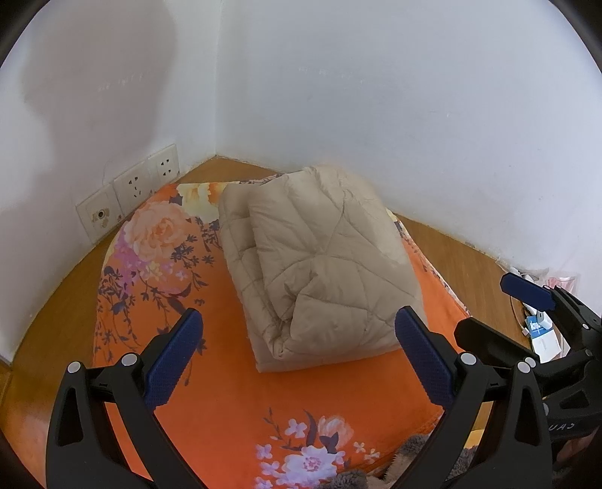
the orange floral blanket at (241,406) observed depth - 0.13 m
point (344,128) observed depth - 0.41 m
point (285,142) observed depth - 0.47 m
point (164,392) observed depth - 0.06 m
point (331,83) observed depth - 0.35 m
